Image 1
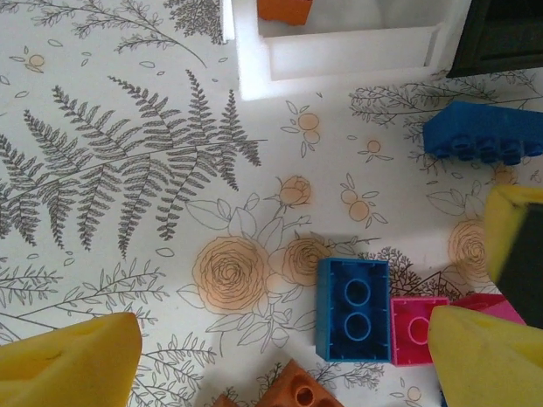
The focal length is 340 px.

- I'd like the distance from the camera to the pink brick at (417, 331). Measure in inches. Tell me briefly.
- 6.6 inches from the camera.
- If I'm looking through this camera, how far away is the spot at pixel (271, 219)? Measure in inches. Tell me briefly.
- Close to 7.5 inches.
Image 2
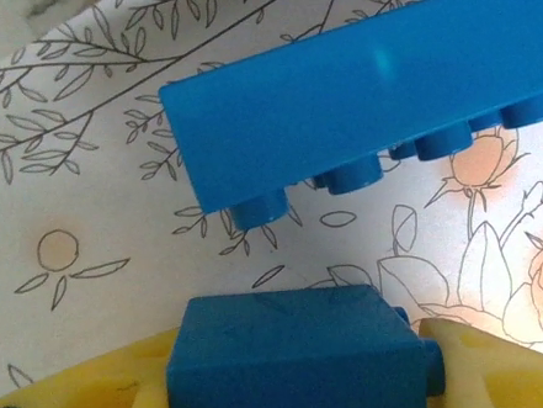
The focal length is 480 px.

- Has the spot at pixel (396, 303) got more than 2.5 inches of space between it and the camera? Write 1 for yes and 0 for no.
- 1
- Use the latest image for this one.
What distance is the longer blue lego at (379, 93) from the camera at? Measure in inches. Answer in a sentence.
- The longer blue lego at (379, 93) sits about 2.7 inches away.
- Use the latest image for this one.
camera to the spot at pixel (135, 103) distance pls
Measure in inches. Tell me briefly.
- Depth: 3.8 inches.
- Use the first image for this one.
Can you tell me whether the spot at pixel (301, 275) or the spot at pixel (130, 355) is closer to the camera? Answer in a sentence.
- The spot at pixel (130, 355) is closest.
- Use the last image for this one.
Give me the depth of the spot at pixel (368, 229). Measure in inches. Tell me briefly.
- Roughly 4.0 inches.
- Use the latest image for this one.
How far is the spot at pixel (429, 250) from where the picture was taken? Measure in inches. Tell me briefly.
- Close to 4.1 inches.
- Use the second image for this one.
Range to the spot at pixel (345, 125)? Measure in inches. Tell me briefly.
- Depth: 2.7 inches.
